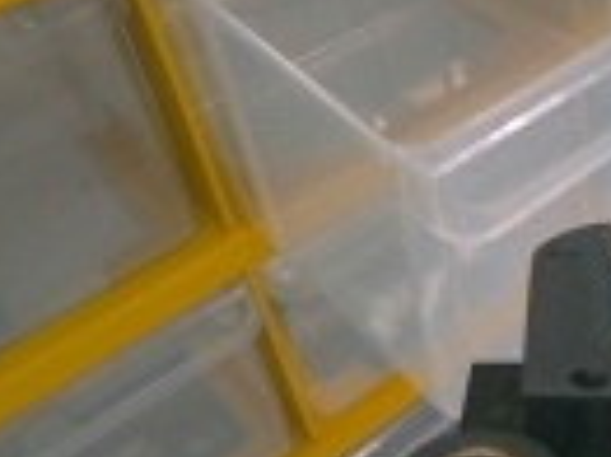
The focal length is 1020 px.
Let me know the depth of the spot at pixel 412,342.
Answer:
20.3 centimetres.
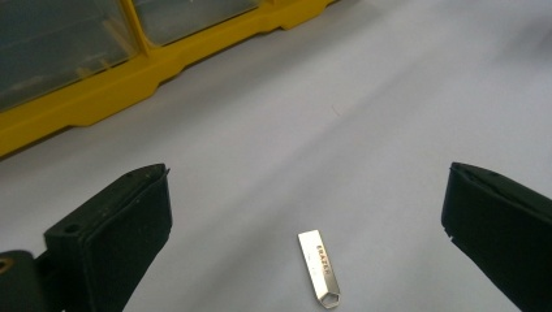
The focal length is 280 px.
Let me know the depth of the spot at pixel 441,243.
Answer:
15.9 centimetres.
